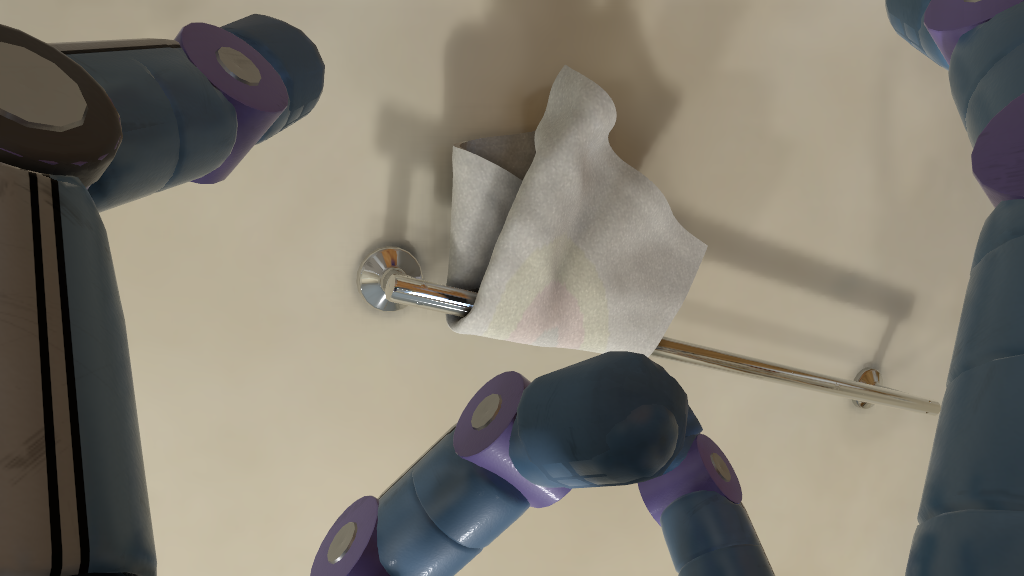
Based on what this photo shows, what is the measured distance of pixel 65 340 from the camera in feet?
0.20

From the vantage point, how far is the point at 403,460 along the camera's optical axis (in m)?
0.51

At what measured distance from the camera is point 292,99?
127mm

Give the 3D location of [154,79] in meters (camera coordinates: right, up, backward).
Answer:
(-0.050, 0.029, -0.092)

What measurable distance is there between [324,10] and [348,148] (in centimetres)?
8.9

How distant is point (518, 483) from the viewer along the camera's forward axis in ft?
0.41

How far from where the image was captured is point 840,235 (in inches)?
27.21

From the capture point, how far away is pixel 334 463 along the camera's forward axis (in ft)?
1.58

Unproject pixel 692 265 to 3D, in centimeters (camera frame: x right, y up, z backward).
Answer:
(13.8, 1.7, -50.3)

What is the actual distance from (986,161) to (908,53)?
0.75m

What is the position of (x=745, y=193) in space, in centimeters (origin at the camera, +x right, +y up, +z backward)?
(22.0, 8.9, -62.2)

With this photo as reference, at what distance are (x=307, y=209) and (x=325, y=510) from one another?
0.721 ft

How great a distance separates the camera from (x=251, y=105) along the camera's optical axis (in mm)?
108

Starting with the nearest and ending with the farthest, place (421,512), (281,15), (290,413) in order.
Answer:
1. (421,512)
2. (281,15)
3. (290,413)

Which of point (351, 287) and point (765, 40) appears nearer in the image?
point (351, 287)

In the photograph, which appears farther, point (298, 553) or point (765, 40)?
point (765, 40)

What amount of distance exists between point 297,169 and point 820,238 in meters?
0.52

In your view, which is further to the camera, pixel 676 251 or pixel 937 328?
pixel 937 328

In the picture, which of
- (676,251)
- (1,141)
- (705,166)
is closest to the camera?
(1,141)

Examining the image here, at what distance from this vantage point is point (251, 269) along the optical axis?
436 millimetres

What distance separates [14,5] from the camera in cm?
36.1

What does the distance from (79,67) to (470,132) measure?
16.44 inches

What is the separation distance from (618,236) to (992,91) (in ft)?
1.22
